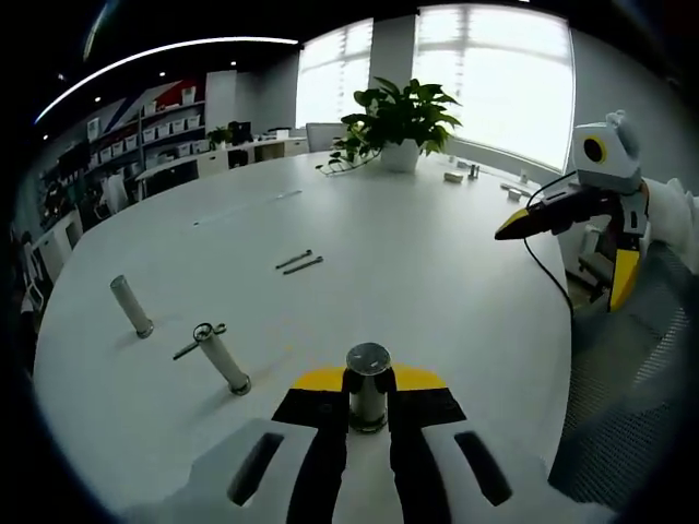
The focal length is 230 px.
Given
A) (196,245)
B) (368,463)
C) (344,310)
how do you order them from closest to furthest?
(368,463) → (344,310) → (196,245)

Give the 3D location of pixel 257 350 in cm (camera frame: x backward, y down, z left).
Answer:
(-16.5, 6.9, 8.7)

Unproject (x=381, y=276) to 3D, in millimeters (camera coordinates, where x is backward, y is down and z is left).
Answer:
(-259, 12, -20)

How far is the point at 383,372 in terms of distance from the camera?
9.2cm

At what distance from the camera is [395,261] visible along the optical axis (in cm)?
28.5

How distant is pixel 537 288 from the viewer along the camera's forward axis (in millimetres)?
251

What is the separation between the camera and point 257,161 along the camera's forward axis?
10.960ft

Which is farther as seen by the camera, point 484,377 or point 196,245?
point 196,245

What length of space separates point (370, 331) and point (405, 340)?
1.21 inches

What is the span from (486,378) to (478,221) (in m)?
0.36

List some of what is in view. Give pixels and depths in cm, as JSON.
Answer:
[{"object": "upright metal pin", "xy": [369, 382], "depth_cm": 9.3}]

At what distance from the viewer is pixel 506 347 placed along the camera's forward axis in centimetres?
17.6

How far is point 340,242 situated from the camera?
31.6cm

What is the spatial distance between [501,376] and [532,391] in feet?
0.12

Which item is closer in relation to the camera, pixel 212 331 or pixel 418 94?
pixel 212 331

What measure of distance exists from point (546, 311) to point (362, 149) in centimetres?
66.1

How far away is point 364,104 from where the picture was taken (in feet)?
2.32

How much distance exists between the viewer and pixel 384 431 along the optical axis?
12.0cm
